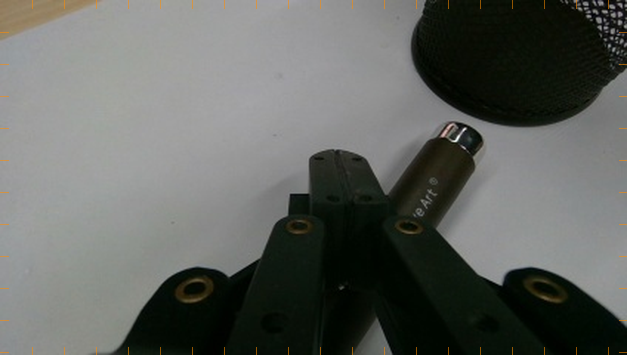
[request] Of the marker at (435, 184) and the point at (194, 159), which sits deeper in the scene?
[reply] The point at (194, 159).
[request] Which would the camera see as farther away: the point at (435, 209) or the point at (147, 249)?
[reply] The point at (147, 249).
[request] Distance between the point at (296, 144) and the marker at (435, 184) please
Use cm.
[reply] 6.0 cm.
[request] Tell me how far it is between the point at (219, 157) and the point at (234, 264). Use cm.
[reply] 4.5 cm.
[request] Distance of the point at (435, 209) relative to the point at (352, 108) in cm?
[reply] 6.5 cm.
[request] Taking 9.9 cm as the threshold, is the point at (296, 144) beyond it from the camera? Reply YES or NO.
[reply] YES.
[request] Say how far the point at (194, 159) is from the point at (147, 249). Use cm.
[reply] 3.9 cm.
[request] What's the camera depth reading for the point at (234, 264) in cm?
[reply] 11.3 cm.
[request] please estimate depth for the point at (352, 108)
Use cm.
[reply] 14.0 cm.
